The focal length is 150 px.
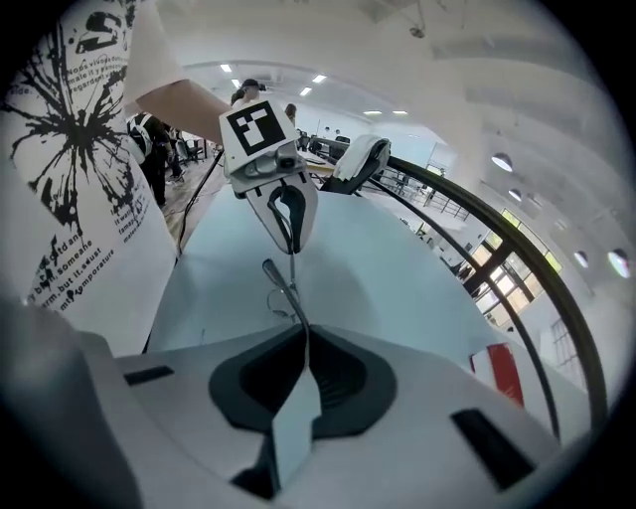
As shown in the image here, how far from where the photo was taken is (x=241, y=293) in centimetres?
23.9

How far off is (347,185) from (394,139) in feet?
17.052

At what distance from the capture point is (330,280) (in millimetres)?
305

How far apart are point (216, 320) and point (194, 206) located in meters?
2.567

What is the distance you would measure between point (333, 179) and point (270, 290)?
3.889ft

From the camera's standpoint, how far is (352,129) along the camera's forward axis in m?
4.314

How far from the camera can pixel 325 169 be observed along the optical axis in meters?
1.311

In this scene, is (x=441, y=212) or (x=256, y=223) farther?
(x=441, y=212)

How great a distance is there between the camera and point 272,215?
19.3 cm

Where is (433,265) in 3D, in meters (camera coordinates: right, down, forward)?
(0.432, 0.046, 0.443)

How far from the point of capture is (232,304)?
22.1 centimetres

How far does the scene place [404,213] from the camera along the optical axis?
12.260ft

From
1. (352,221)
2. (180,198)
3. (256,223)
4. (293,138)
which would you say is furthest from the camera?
(180,198)

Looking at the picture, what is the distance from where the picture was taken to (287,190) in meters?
0.204

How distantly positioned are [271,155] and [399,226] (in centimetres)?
64.4

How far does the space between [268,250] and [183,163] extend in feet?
15.564

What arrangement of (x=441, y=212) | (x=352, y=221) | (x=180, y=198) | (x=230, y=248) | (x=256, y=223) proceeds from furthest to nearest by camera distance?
(x=441, y=212) > (x=180, y=198) > (x=352, y=221) > (x=256, y=223) > (x=230, y=248)

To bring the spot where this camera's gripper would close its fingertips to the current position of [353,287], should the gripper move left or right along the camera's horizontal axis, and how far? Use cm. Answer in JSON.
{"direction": "right", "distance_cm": 9.5}

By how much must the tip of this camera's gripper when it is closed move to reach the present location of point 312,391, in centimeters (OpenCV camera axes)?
(0.9, 12.8, 4.9)

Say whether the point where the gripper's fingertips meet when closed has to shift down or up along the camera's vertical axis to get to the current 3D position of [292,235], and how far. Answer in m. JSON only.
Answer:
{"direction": "up", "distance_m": 0.079}

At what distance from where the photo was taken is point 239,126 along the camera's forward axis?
13.0 cm

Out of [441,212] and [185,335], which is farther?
[441,212]

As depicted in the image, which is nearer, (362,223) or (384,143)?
(362,223)

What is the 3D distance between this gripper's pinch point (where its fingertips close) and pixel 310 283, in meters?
0.182

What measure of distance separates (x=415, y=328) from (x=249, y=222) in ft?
1.560

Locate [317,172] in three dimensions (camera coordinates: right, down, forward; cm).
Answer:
(5.8, -76.3, 131.9)

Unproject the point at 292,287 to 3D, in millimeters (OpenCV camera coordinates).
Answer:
(-35, 64, 271)
